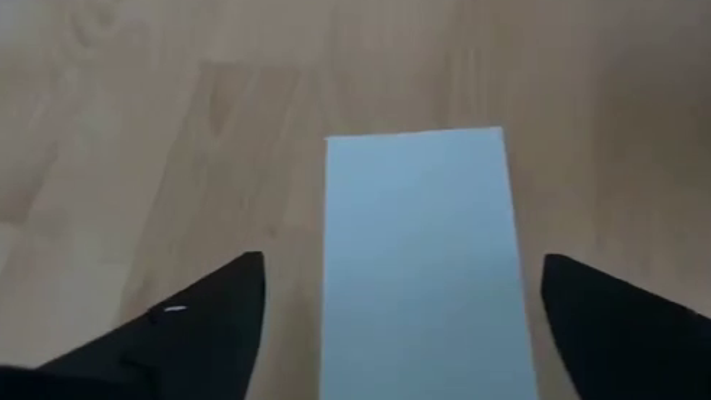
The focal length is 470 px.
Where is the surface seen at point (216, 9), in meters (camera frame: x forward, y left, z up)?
(0.173, 0.052, 0.071)

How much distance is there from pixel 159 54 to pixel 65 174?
0.053 metres

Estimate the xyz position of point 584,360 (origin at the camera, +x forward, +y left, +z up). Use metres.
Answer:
(0.087, -0.043, -0.030)

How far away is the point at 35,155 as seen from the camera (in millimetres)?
158

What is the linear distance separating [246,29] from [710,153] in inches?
6.02

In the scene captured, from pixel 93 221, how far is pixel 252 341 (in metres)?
0.083

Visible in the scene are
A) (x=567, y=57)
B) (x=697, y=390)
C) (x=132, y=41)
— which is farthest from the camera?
(x=132, y=41)

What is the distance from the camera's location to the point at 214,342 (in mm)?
77

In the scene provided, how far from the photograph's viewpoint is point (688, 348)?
0.063m

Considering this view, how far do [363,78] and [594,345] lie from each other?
0.104m

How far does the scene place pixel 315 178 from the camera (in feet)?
0.465

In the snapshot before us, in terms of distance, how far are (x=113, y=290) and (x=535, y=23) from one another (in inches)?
6.18

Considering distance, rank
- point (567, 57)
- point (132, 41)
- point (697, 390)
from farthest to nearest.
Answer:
1. point (132, 41)
2. point (567, 57)
3. point (697, 390)

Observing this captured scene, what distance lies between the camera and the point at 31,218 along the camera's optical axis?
149 millimetres

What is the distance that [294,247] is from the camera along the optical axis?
135 mm

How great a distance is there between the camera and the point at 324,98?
152 mm

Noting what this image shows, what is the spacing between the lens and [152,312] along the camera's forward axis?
0.245 ft

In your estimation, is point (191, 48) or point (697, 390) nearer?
point (697, 390)

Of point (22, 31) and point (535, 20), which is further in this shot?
point (22, 31)

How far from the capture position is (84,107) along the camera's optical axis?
163mm

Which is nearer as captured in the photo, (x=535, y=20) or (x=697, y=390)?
(x=697, y=390)

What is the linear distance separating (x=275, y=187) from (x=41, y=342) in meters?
0.081

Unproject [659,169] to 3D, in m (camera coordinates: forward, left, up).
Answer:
(0.133, -0.087, 0.009)
